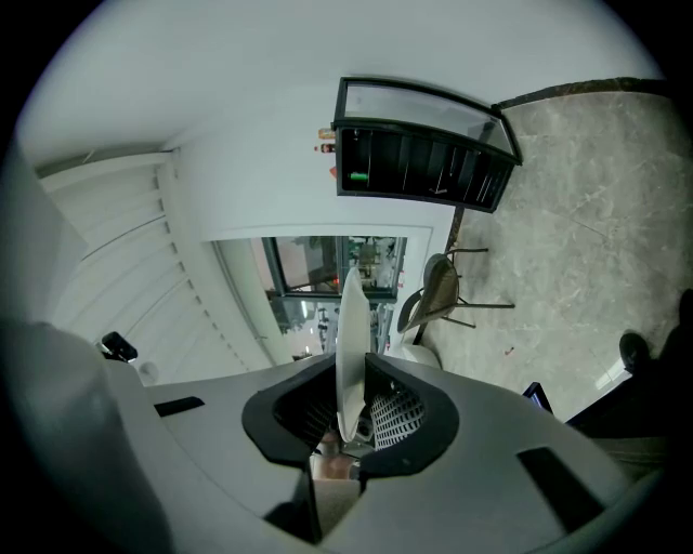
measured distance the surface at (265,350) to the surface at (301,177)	3.01 metres
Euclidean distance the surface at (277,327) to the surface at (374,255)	1.83 metres
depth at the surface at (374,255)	1.86 metres
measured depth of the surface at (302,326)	2.38 metres
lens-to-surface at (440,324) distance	1.58 metres
